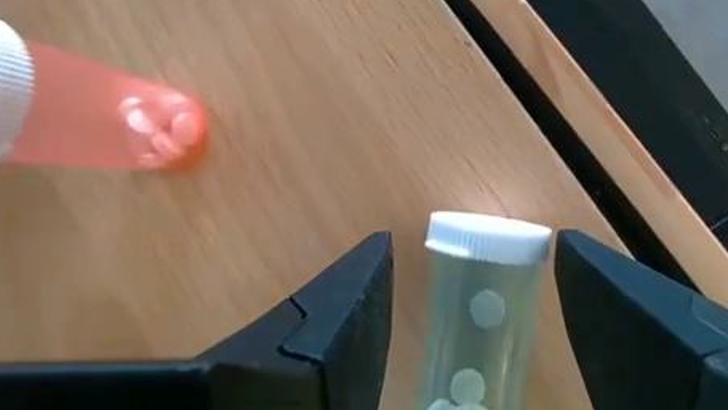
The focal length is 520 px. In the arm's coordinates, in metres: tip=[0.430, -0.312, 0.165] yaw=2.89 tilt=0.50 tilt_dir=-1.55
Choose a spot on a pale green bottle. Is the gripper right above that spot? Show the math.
Pale green bottle: at (476, 353)
Going straight down, the gripper lands at: (485, 251)
Error right in the picture ≈ -0.003 m
Error up in the picture ≈ -0.023 m
Picture right, in the arm's axes = (cos(yaw), sin(yaw)) = (cos(2.89), sin(2.89)) = (-0.969, 0.249)
Picture up, in the arm's axes = (-sin(yaw), cos(yaw)) = (-0.249, -0.969)
Move = error right × picture right + error up × picture up = -0.003 × (-0.969, 0.249) + (-0.023) × (-0.249, -0.969) = (0.009, 0.022) m
New position = tip + move = (0.430, -0.312) + (0.009, 0.022) = (0.439, -0.290) m
Distance to move = √(0.009² + 0.022²) = 0.024 m
Lined up (within 0.02 m)? 0.024 ≥ 0.02, so no
